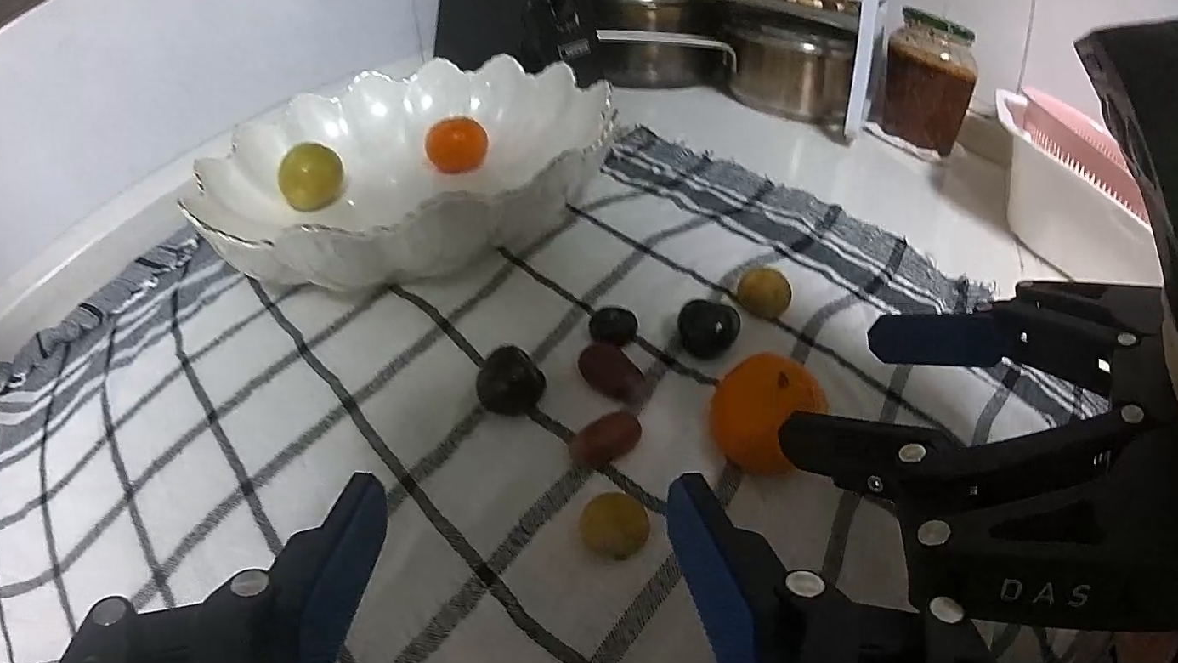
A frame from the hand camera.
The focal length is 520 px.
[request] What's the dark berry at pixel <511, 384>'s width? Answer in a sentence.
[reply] That'd be about 2.6 cm.
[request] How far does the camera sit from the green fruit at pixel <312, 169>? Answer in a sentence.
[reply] I'd estimate 32.4 cm.
